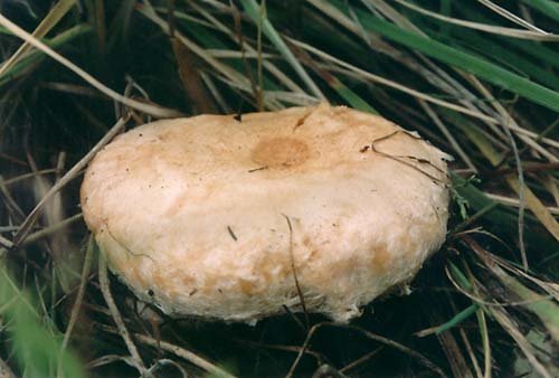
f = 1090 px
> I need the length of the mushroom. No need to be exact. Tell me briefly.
0.08 m or so.
